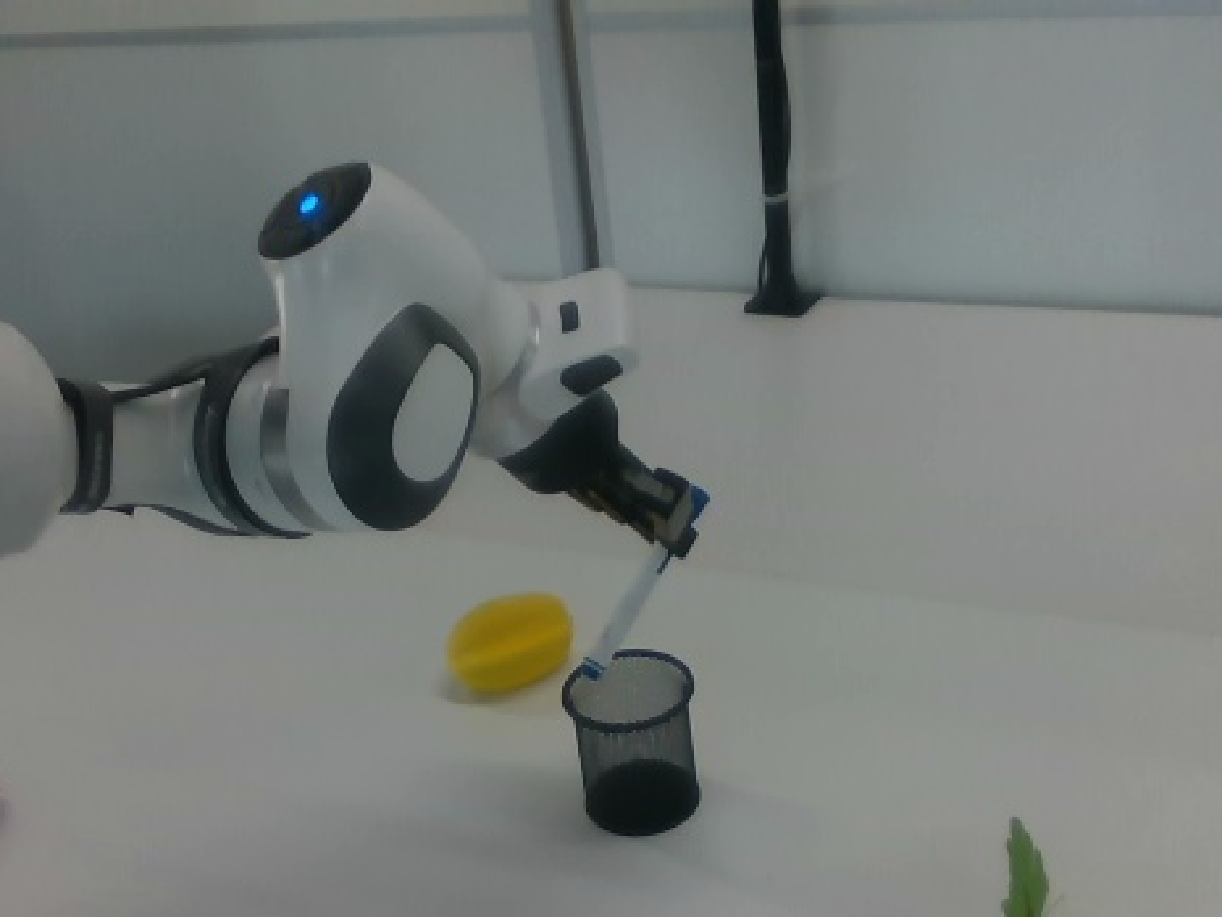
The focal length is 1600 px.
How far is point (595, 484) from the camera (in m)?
0.961
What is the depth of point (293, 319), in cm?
78.1
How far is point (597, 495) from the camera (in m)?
0.961
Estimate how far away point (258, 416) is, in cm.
79.4
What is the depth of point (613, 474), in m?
0.938
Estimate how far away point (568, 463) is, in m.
0.918
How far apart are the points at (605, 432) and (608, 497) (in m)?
0.054
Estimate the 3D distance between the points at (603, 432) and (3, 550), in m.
0.386
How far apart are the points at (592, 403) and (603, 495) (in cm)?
6.9
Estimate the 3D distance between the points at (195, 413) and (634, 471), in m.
0.263
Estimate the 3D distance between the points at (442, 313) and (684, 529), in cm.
26.8
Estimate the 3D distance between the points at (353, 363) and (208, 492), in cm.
11.6
